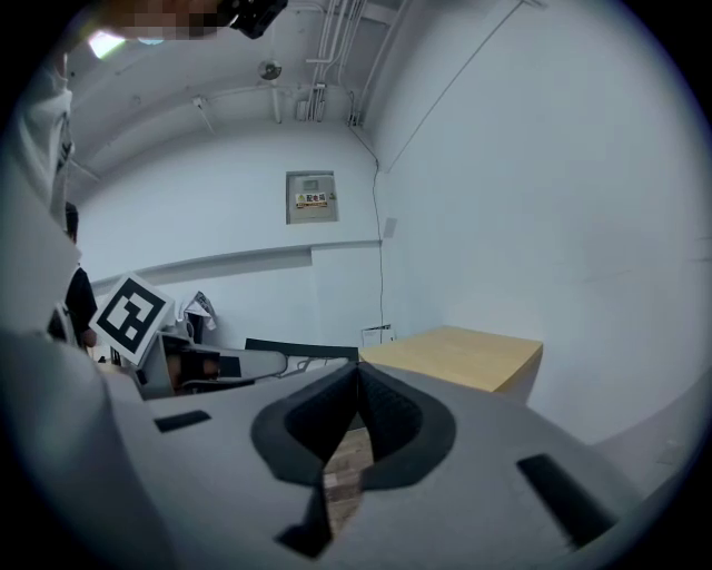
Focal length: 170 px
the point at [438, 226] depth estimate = 97.0 cm
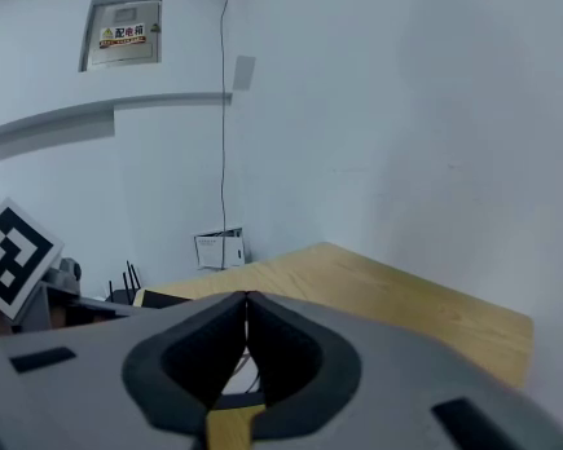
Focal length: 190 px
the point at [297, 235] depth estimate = 85.3 cm
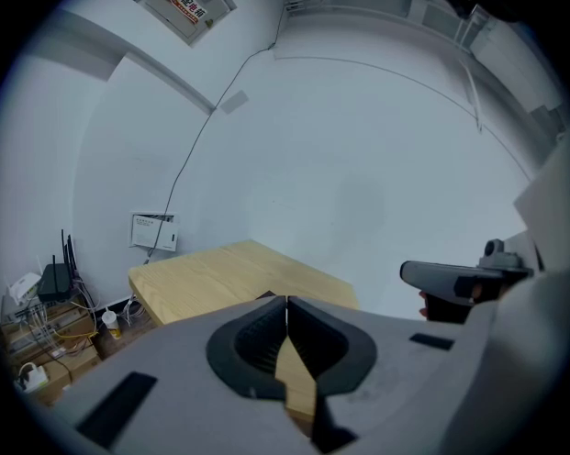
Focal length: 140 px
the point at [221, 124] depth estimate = 79.9 cm
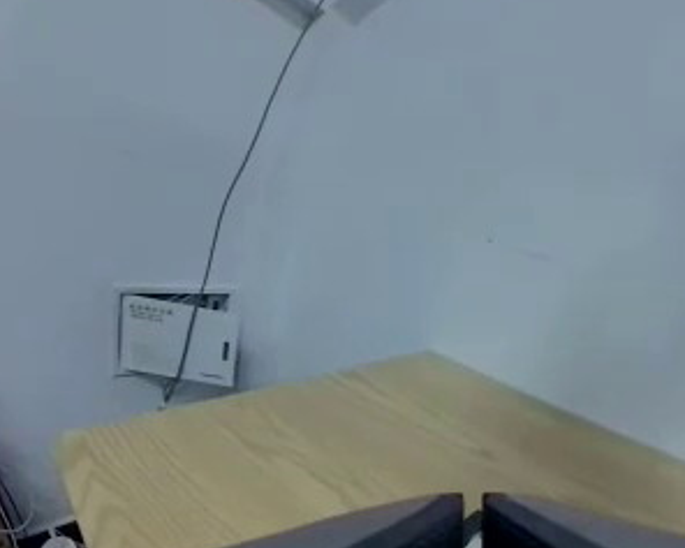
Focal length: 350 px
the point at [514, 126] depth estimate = 58.3 cm
